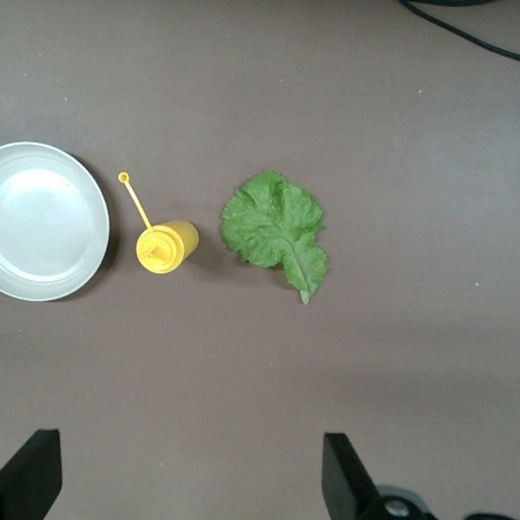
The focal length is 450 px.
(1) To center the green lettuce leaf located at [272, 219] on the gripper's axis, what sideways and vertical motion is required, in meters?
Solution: right: 0.073 meters and up: 0.088 meters
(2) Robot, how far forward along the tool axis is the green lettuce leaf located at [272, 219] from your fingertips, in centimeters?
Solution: ~40.5 centimeters
